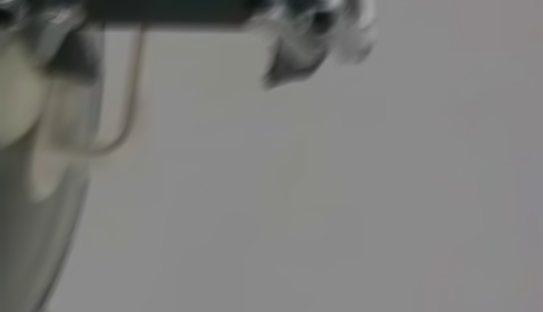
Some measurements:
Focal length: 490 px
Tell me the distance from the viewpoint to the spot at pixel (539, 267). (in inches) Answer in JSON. {"value_in": 20.7}
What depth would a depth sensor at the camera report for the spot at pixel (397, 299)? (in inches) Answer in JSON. {"value_in": 19.7}
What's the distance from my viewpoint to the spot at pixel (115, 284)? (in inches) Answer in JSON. {"value_in": 18.7}
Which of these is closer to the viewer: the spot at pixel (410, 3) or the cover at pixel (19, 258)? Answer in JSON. {"value": "cover at pixel (19, 258)"}
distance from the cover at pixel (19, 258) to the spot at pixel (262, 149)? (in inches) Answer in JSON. {"value_in": 11.8}
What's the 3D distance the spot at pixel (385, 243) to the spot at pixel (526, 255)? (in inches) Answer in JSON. {"value_in": 5.5}
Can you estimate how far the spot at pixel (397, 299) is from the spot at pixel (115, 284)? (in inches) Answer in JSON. {"value_in": 11.2}
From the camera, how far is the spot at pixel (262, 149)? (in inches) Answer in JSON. {"value_in": 20.8}
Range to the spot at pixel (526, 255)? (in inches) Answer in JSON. {"value_in": 20.7}
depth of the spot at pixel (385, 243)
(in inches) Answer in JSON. {"value_in": 20.3}
